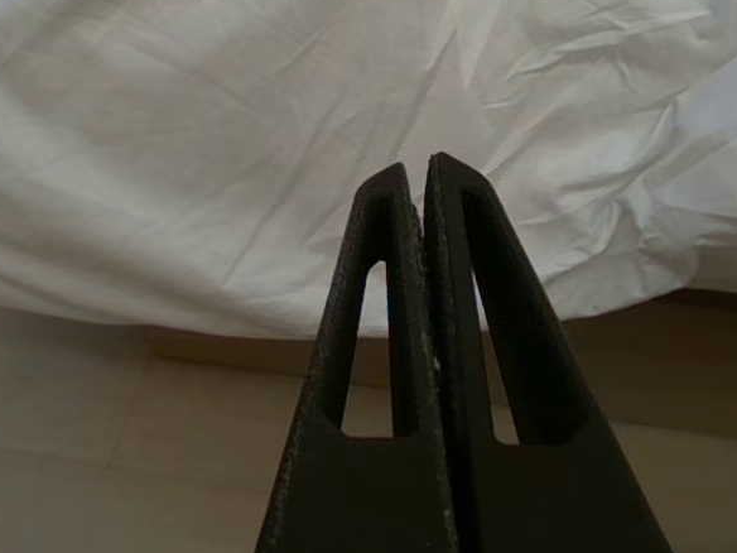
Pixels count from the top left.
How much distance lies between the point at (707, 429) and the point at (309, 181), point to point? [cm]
About 55.2 centimetres
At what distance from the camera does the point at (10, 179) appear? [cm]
About 46.9 centimetres
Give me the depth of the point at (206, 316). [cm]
About 51.4 centimetres
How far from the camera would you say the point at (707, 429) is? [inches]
About 32.2 inches
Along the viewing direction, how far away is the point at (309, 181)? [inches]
About 17.8 inches
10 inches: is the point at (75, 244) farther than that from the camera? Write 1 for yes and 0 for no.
1
